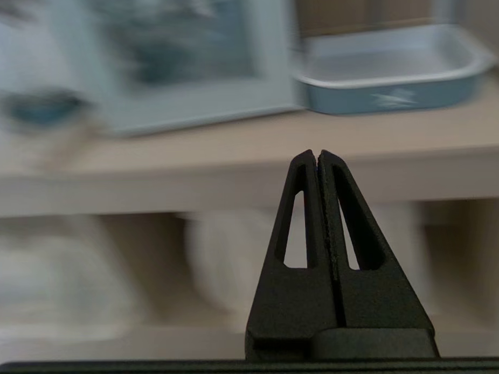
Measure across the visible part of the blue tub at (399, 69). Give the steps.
Actual size ≈ 34.3 cm
Edges: (298, 79), (494, 60)
Size in pixels = √((494 − 298)² + (79 − 60)²) = 197 px
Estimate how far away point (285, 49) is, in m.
0.59
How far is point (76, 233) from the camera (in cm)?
88.7
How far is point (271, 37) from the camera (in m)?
0.59
